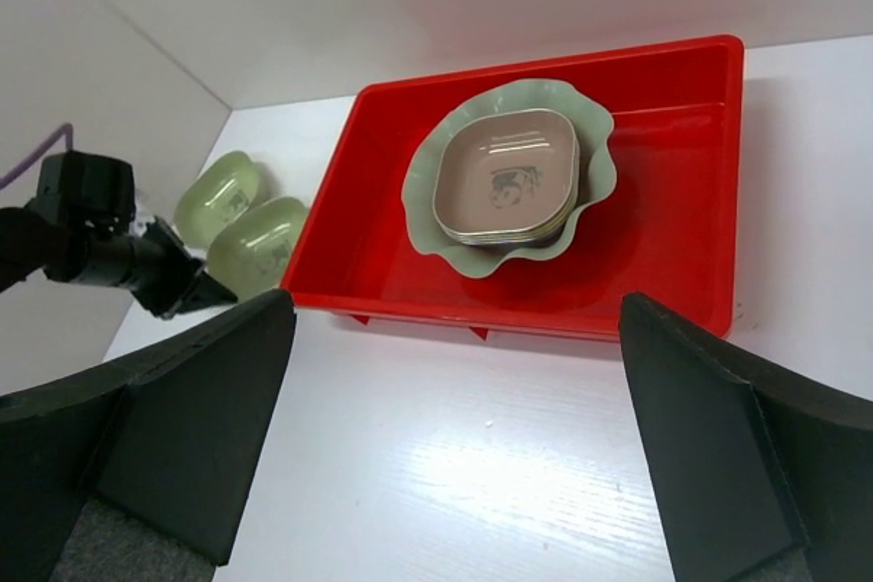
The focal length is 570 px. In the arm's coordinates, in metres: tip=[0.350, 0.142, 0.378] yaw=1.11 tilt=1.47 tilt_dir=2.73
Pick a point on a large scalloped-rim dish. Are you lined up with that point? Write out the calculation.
Large scalloped-rim dish: pixel (474, 262)
Going straight down, the gripper lands at: (678, 500)
Offset right in the picture ≈ -0.138 m
Offset up in the picture ≈ 0.204 m
Picture right, in the arm's axes = (cos(yaw), sin(yaw)) = (cos(1.11), sin(1.11)) = (0.445, 0.896)
Picture up, in the arm's axes = (-sin(yaw), cos(yaw)) = (-0.896, 0.445)
Move = offset right * picture right + offset up * picture up = -0.138 * (0.445, 0.896) + 0.204 * (-0.896, 0.445) = (-0.244, -0.033) m
Target = tip + move = (0.350, 0.142) + (-0.244, -0.033) = (0.106, 0.109) m
Length of the move = sqrt((-0.244)^2 + (-0.033)^2) = 0.246 m
Lined up (within 0.02 m)? 0.246 >= 0.02, so no
